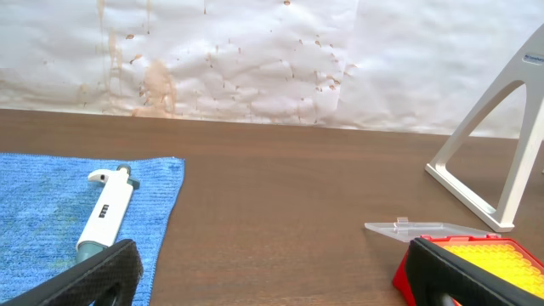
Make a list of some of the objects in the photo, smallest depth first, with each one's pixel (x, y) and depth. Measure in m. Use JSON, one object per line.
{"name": "white pipette", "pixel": [100, 231], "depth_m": 0.276}
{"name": "blue towel", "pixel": [47, 203], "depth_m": 0.332}
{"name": "white plastic stand", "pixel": [526, 66], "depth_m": 0.361}

